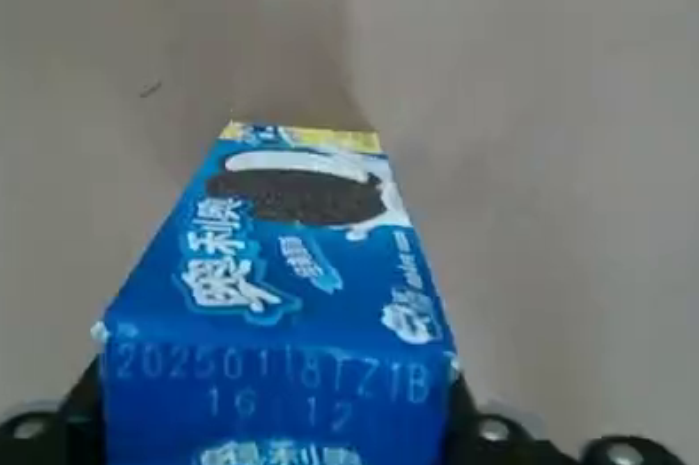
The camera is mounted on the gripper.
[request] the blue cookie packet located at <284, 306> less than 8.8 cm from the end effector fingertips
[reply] Yes.
